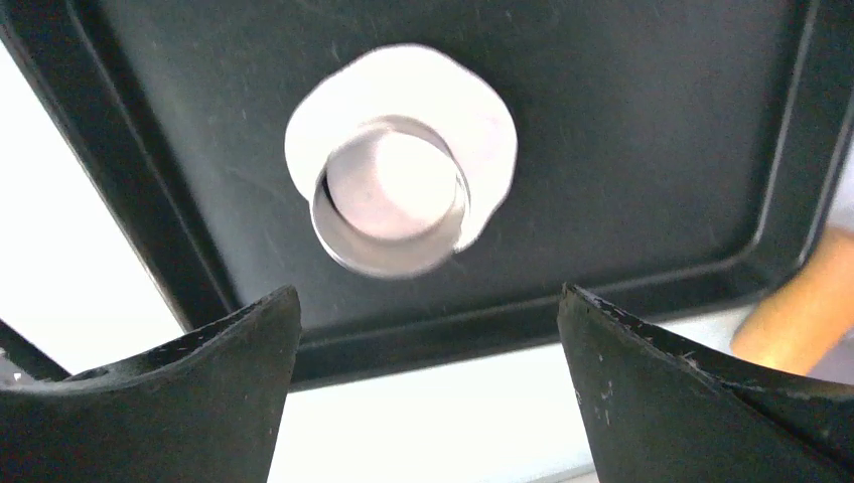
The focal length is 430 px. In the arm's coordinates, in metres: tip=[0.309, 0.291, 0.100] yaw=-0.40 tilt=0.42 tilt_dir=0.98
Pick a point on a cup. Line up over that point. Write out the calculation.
Cup: pixel (392, 205)
Where the gripper would land: (416, 204)
Error right in the image ≈ -0.012 m
Error up in the image ≈ -0.001 m
Image right, in the arm's axes = (cos(yaw), sin(yaw)) = (cos(-0.40), sin(-0.40)) = (0.921, -0.389)
Image up, in the arm's axes = (-sin(yaw), cos(yaw)) = (0.389, 0.921)
Move = error right * image right + error up * image up = -0.012 * (0.921, -0.389) + (-0.001) * (0.389, 0.921) = (-0.011, 0.004) m
Goal = tip + move = (0.309, 0.291) + (-0.011, 0.004) = (0.298, 0.295) m
Distance to move = sqrt((-0.011)^2 + 0.004^2) = 0.012 m
Lined up before moving (within 0.02 m)? 0.012 < 0.02, so yes
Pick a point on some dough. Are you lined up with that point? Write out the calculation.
Dough: pixel (488, 126)
Where the gripper would land: (416, 204)
Error right in the image ≈ 0.035 m
Error up in the image ≈ 0.040 m
Image right, in the arm's axes = (cos(yaw), sin(yaw)) = (cos(-0.40), sin(-0.40)) = (0.921, -0.389)
Image up, in the arm's axes = (-sin(yaw), cos(yaw)) = (0.389, 0.921)
Move = error right * image right + error up * image up = 0.035 * (0.921, -0.389) + 0.040 * (0.389, 0.921) = (0.048, 0.023) m
Goal = tip + move = (0.309, 0.291) + (0.048, 0.023) = (0.357, 0.314) m
Distance to move = sqrt(0.048^2 + 0.023^2) = 0.053 m
Lined up (within 0.02 m)? 0.053 >= 0.02, so no
